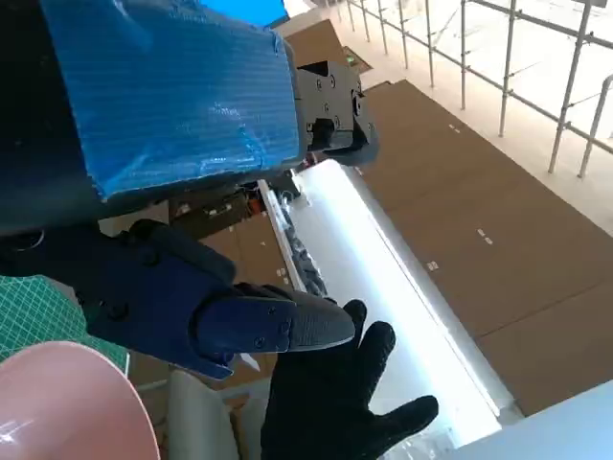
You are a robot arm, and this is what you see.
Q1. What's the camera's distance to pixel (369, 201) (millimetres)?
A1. approximately 2612 millimetres

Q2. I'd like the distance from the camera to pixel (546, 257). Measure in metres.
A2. approximately 1.857 metres

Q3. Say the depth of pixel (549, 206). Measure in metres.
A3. approximately 2.044 metres

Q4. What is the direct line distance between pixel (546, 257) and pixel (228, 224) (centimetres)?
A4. approximately 195.6 centimetres

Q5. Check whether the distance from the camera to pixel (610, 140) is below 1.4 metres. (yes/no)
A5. no

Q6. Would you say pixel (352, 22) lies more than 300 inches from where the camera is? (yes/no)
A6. no

